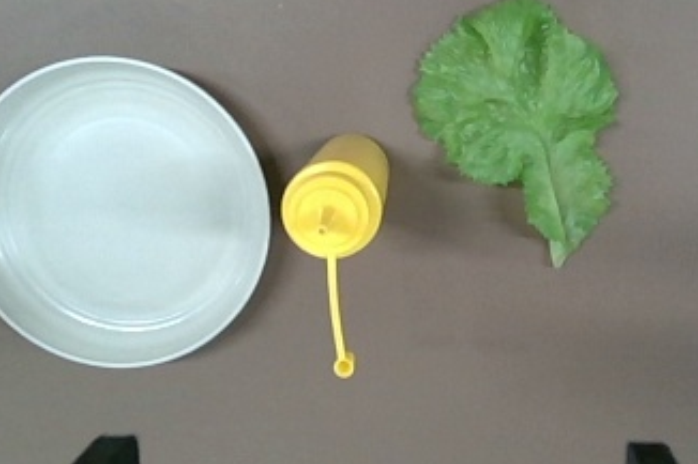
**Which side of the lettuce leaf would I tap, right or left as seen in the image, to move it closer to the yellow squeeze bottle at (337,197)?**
right

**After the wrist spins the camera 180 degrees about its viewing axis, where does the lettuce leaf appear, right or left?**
left

